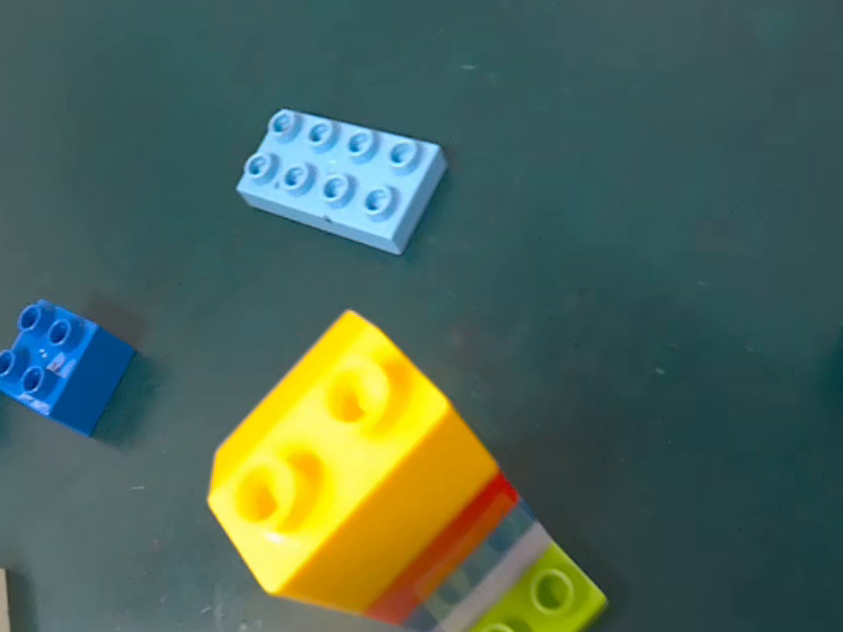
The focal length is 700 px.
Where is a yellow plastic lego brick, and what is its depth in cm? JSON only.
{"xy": [353, 460], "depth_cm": 8.7}
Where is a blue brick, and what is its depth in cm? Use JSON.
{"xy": [345, 178], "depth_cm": 21.7}
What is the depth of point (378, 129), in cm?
24.0
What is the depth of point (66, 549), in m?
0.226
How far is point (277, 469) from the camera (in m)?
0.088
